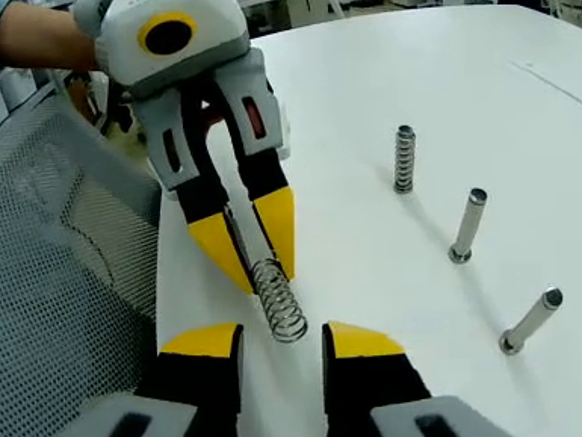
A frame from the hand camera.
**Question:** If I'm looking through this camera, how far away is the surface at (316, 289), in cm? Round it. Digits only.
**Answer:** 22

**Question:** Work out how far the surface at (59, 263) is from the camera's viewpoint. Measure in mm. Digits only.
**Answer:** 214

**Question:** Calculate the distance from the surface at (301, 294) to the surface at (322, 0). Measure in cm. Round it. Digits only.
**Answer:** 272

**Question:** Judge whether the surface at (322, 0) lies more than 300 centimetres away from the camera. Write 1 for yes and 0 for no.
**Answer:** 0

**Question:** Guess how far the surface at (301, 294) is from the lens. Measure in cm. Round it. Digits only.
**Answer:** 21

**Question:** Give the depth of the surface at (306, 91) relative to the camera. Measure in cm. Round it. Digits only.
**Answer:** 43

